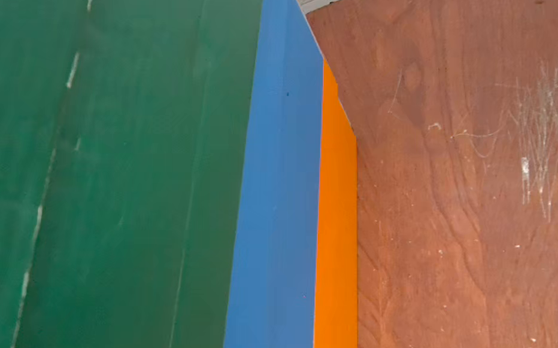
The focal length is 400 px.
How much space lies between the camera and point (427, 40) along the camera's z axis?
422mm

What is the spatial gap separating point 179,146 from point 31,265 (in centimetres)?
5.6

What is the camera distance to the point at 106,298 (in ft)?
0.262

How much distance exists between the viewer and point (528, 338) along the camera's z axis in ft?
1.007

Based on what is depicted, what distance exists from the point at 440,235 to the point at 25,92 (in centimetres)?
33.0

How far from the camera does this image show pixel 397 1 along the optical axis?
44.9cm

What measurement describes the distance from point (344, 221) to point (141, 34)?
10.19 inches

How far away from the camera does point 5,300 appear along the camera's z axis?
0.058 metres

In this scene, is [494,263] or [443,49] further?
[443,49]

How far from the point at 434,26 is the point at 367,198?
153 mm

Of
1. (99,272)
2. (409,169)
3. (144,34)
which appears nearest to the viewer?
(99,272)

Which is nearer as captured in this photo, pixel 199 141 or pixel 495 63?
pixel 199 141

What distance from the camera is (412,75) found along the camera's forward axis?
413 millimetres

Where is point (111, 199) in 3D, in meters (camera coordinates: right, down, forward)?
(-0.038, 0.005, 0.086)

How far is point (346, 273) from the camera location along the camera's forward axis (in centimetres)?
33.3

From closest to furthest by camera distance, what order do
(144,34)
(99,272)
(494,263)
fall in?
(99,272)
(144,34)
(494,263)

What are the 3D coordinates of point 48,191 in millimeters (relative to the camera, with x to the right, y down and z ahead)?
(-45, 3, 71)

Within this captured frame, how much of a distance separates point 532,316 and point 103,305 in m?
0.310

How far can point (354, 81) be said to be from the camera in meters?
0.432

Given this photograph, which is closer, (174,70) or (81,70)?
(81,70)

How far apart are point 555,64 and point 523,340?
18.7cm

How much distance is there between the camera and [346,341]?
0.314 meters

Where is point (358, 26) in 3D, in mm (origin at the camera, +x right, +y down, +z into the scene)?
(67, -129, 455)
